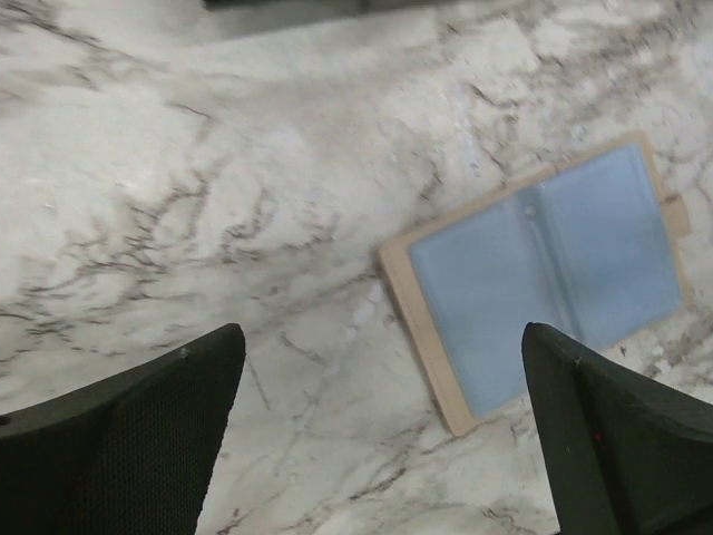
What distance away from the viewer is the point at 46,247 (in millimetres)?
197

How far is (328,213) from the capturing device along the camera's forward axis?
8.55 inches

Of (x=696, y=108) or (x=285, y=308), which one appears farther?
(x=696, y=108)

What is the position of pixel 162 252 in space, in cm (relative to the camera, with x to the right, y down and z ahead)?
(-7.8, -0.6, 20.6)

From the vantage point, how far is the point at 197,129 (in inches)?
8.02

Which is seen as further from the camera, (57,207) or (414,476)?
(414,476)

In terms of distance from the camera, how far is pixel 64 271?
0.654 ft

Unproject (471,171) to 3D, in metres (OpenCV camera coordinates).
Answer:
(0.056, -0.046, 0.229)

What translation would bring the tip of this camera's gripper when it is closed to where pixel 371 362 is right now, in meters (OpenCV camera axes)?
(-0.001, 0.025, 0.079)

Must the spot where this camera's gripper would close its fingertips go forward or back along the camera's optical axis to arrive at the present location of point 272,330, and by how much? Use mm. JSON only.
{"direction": "forward", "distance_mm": 68}

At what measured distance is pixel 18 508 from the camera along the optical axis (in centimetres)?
6.6

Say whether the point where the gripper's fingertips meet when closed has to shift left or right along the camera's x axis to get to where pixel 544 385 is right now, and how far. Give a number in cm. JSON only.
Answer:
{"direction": "right", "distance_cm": 4.1}

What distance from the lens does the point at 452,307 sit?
22.4cm

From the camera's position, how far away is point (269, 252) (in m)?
0.214

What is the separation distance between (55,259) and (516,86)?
0.214 metres

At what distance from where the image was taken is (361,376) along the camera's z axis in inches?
8.95

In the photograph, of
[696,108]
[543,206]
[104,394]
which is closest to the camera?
[104,394]

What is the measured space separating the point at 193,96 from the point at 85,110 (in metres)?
0.039

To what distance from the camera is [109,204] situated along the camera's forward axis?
200mm

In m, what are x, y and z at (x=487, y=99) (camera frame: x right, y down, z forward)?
(0.063, -0.080, 0.227)

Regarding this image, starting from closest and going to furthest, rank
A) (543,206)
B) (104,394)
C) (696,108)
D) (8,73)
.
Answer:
(104,394)
(8,73)
(543,206)
(696,108)

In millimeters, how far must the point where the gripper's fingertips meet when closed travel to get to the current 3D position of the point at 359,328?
77

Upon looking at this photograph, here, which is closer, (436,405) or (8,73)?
(8,73)

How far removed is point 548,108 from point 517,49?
32 mm

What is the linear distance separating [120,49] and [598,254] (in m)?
0.230

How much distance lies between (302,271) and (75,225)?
8.9 centimetres

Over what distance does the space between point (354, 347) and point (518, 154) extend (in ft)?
0.405
